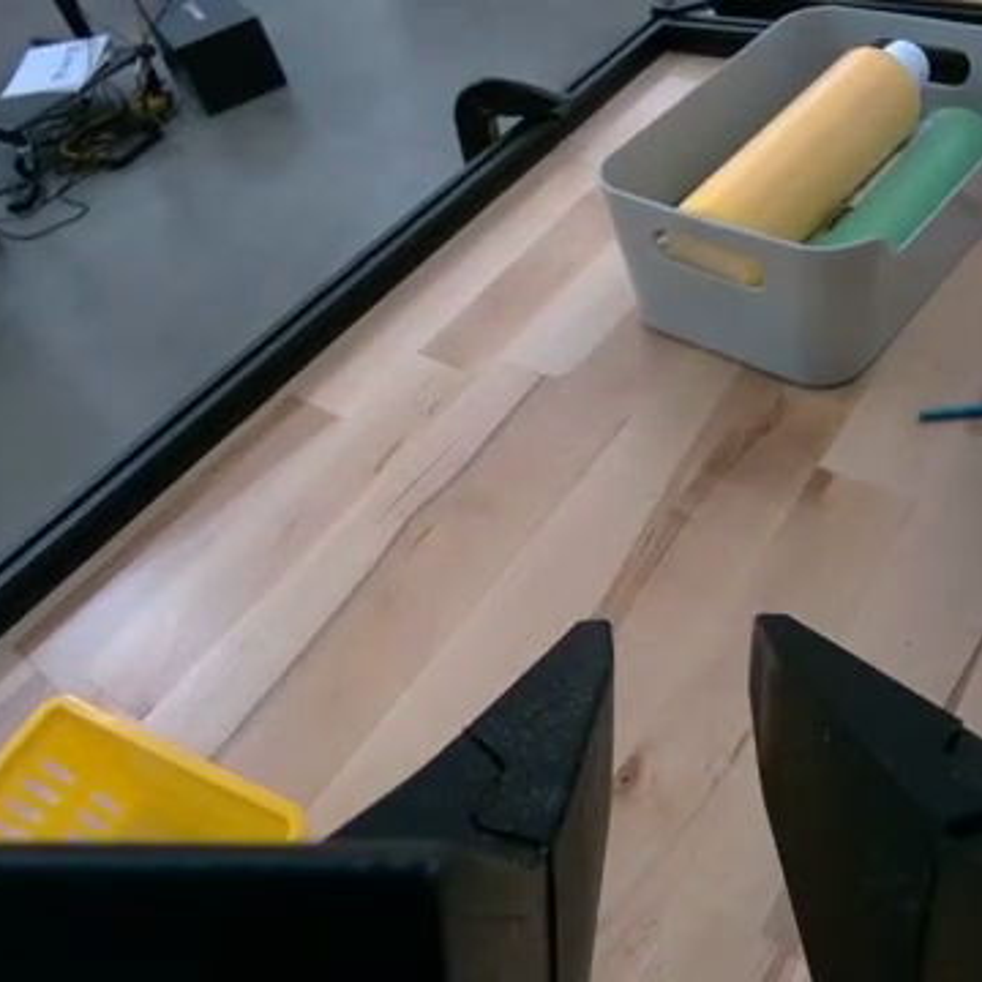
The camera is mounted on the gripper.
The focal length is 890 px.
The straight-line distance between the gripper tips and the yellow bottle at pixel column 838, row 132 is 0.354 m.
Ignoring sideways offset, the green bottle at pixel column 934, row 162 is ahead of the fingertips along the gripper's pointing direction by 0.344 m.
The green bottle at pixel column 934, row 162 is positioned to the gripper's right.
